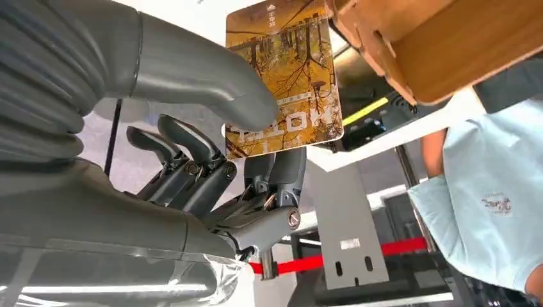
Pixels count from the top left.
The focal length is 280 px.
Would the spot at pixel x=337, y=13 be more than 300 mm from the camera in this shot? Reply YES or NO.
NO
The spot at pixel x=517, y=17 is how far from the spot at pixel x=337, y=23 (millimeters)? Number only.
100
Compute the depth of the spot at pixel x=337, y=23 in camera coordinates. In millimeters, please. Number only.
162
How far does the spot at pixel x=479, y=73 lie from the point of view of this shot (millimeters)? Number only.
163
